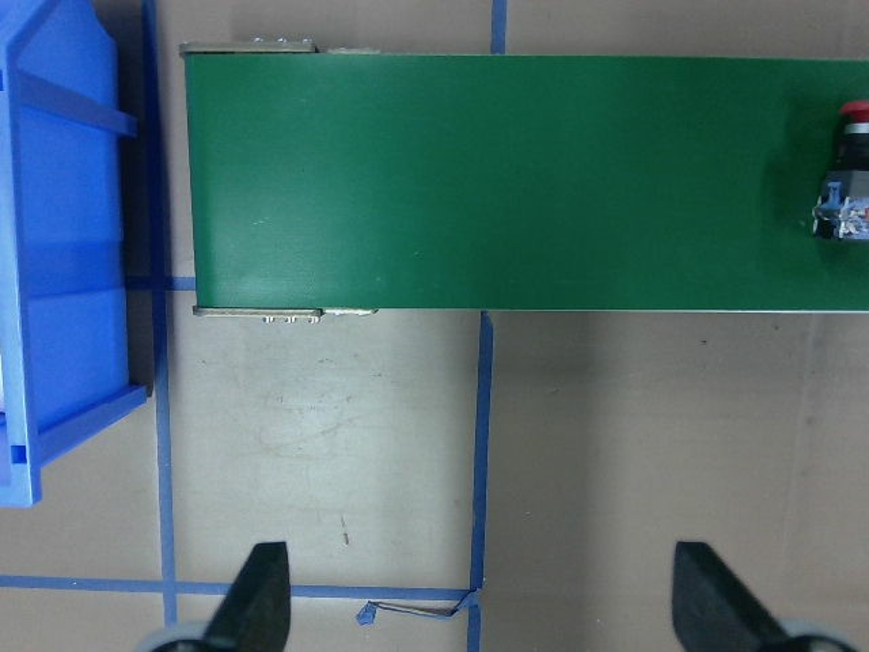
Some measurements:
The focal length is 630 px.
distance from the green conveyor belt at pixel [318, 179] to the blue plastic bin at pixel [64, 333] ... 17.7 cm
